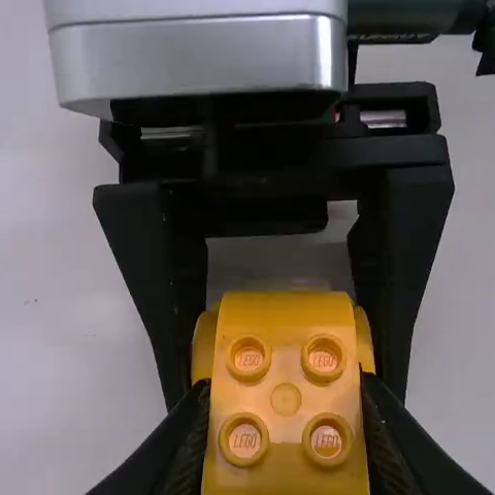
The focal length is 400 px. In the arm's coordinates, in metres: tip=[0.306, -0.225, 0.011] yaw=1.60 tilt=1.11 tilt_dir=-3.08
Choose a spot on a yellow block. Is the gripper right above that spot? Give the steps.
Yellow block: pixel (286, 420)
Going straight down, the gripper lands at: (286, 397)
Error right in the image ≈ 0.001 m
Error up in the image ≈ -0.009 m
Image right, in the arm's axes = (cos(yaw), sin(yaw)) = (cos(1.60), sin(1.60)) = (-0.029, 1.000)
Image up, in the arm's axes = (-sin(yaw), cos(yaw)) = (-1.000, -0.029)
Move = error right * image right + error up * image up = 0.001 * (-0.029, 1.000) + (-0.009) * (-1.000, -0.029) = (0.009, 0.001) m
Target = tip + move = (0.306, -0.225) + (0.009, 0.001) = (0.315, -0.224) m
Length of the move = sqrt(0.009^2 + 0.001^2) = 0.009 m
Lined up (within 0.02 m)? 0.009 < 0.02, so yes
